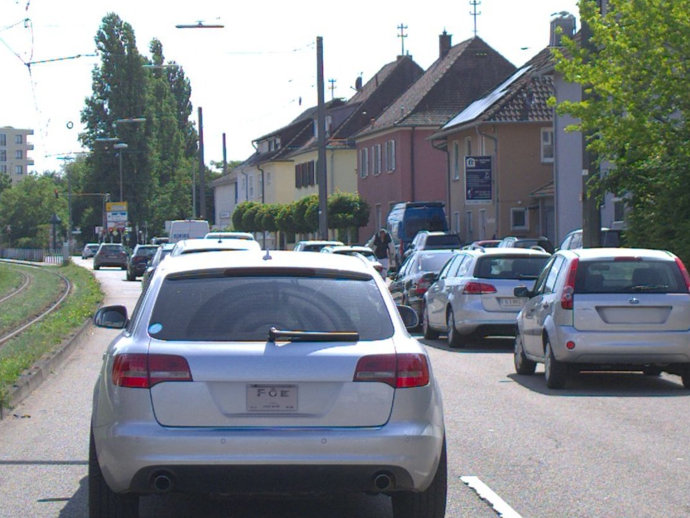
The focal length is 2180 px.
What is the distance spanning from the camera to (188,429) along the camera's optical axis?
10.2 meters

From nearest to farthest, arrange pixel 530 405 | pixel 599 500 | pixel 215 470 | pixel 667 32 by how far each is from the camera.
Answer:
pixel 215 470 < pixel 599 500 < pixel 530 405 < pixel 667 32

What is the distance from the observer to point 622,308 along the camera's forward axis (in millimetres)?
22441

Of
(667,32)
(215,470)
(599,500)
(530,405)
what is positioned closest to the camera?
(215,470)

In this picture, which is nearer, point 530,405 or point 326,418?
point 326,418

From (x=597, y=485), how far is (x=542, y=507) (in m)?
1.20

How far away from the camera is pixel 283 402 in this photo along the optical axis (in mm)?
10344

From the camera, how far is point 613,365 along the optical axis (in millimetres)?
23088

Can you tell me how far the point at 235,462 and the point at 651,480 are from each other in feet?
16.1

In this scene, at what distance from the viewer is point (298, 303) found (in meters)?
10.3

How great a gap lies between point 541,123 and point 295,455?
70.9m

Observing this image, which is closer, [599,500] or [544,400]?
[599,500]

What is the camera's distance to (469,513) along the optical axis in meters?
12.3

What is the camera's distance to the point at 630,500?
1315 centimetres

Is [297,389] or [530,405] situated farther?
[530,405]

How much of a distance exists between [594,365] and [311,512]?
12.6 meters

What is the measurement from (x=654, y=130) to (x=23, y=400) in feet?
80.7

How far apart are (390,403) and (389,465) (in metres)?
0.29

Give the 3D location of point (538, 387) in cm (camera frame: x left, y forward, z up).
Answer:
(-207, 2342, -136)

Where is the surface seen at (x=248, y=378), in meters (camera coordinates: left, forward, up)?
(0.45, 10.17, -0.56)

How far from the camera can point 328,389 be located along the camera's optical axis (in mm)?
10184

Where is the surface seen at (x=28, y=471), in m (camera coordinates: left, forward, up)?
(2.12, 14.53, -1.41)

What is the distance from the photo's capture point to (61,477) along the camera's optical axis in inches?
555
